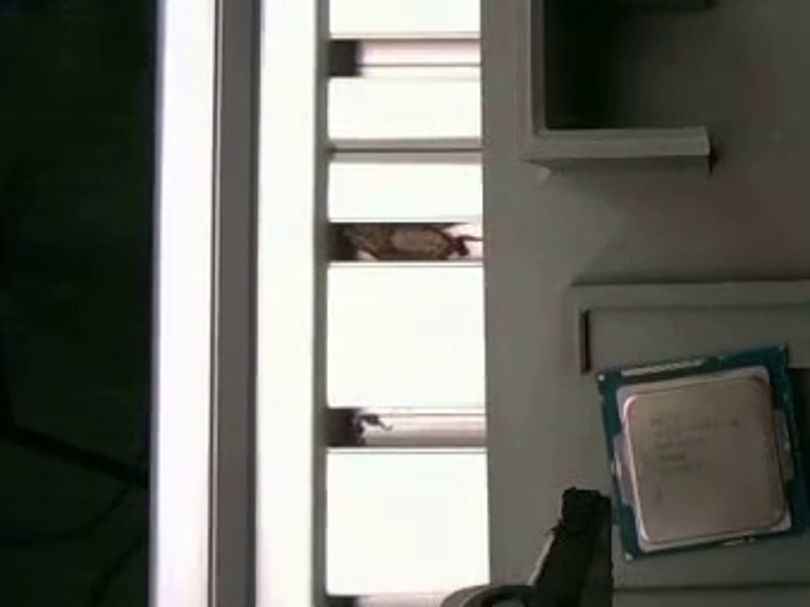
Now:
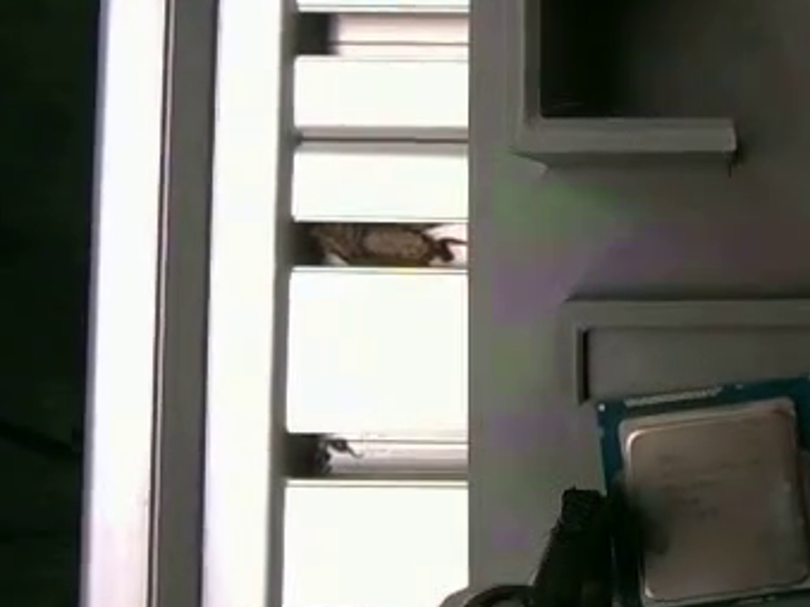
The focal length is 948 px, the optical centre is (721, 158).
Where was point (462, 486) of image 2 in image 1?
[481, 452]
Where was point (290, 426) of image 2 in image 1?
[330, 402]
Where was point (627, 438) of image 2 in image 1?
[624, 403]
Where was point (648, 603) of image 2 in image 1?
[645, 545]
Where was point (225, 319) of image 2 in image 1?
[272, 309]
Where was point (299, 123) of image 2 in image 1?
[333, 136]
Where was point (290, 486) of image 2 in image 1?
[331, 454]
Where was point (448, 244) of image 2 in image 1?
[464, 241]
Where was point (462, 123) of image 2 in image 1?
[476, 134]
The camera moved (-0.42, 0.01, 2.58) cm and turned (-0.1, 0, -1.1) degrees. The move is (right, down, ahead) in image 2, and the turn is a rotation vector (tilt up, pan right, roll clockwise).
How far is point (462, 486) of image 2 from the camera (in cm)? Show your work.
Match in image 1: (481, 452)
Lens distortion: small
Corrected for the turn = (481, 452) rotated by (0.1, 0, 1.1) degrees = (476, 446)
Disparity in y = 446 - 486 = -40 px
Pixels from centre = 446 - 158 = 288 px
Depth = (focal length * move down - pixels from centre * move ahead) / disparity = (948 * 0.01 - 288 * 2.58) / (-40) = (9.48 - 743.04) / (-40) = -733.56 / (-40) = 18.3 cm
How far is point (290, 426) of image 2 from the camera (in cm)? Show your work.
Match in image 1: (330, 402)
Lens distortion: small
Corrected for the turn = (330, 402) rotated by (0.1, 0, 1.1) degrees = (326, 393)
Disparity in x = 326 - 290 = 36 px
Pixels from centre = 326 - 721 = -395 px
Depth = (focal length * move right - pixels from centre * move ahead) / disparity = (948 * (-0.42) - (-395) * 2.58) / 36 = (-398.16 - (-1019.1)) / 36 = 620.94 / 36 = 17.2 cm
